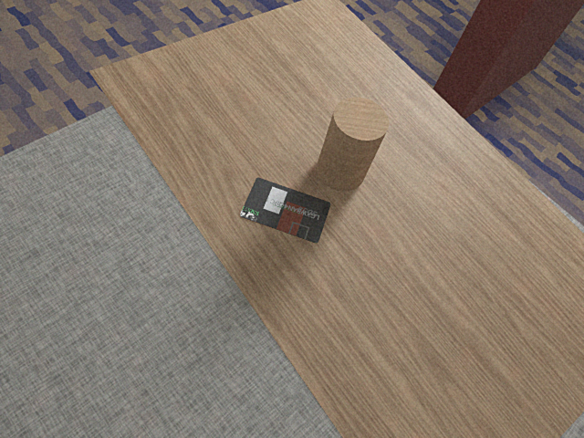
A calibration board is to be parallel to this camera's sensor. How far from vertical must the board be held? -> 58°
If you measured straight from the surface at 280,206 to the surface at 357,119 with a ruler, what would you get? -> 12.0 cm
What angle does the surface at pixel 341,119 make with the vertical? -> 90°
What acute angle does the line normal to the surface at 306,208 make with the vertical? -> 0°
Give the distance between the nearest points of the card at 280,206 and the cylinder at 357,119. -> 1.9 cm
